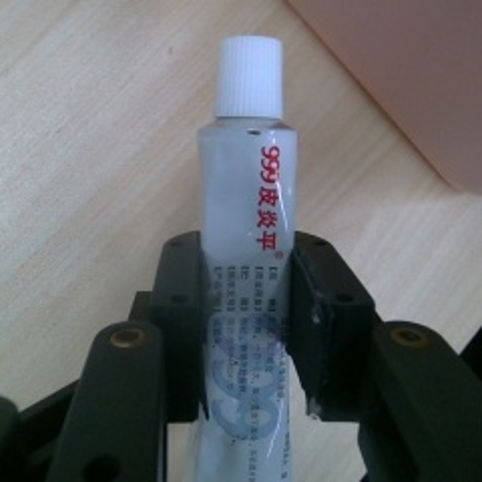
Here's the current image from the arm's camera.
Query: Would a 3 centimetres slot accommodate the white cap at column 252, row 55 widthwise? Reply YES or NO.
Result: YES.
